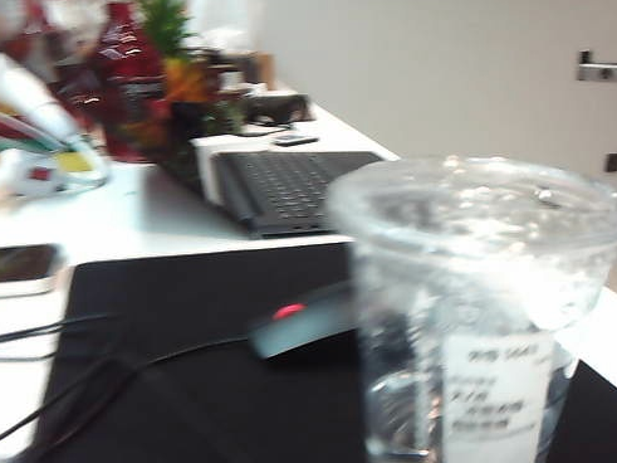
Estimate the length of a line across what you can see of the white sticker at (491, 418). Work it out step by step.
Actual span: about 3.1 cm
Endpoints: (444, 418), (540, 420)
Apparent span = sqrt((540 - 444)^2 + (420 - 418)^2) = 96 px
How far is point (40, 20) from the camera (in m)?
0.772
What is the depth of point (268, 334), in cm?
31.5
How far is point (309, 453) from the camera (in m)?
0.244
